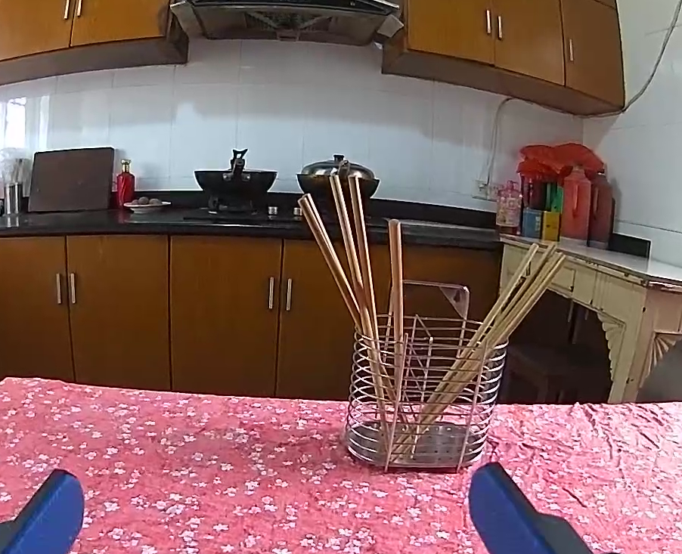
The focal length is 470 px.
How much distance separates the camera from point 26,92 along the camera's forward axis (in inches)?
70.16

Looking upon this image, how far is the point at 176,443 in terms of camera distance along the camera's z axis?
0.419 metres

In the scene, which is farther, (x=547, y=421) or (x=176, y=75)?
(x=176, y=75)

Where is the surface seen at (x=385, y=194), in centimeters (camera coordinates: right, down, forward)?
(21.0, -38.0, 212.6)

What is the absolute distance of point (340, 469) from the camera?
1.357 ft

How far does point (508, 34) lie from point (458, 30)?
0.236 m

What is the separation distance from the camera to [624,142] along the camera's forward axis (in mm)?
1884

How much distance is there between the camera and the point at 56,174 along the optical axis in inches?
71.25

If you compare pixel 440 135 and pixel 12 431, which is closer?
pixel 12 431

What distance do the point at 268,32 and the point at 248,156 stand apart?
57.7 centimetres

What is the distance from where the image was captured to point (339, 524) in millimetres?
331

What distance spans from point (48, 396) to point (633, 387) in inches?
43.84

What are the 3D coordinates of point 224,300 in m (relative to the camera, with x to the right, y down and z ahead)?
(-0.388, 0.076, 1.533)

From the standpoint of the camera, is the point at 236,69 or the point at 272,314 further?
the point at 236,69

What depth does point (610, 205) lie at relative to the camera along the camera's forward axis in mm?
1912

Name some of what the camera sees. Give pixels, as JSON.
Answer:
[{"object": "wire utensil holder", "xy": [425, 402]}]

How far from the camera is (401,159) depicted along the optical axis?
6.927 feet

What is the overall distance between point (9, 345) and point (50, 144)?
99.9cm
